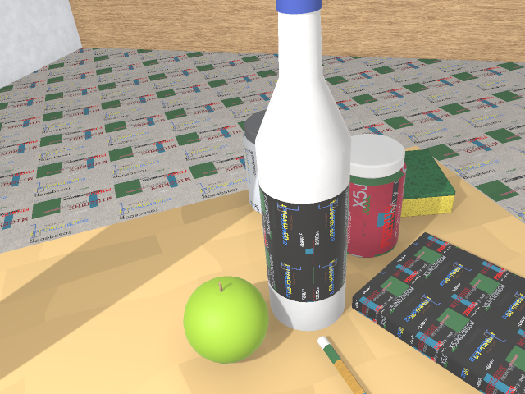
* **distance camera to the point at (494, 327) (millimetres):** 405
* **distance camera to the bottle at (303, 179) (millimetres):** 340
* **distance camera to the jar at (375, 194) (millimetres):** 458
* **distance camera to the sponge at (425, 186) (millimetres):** 561
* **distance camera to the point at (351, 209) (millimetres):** 477
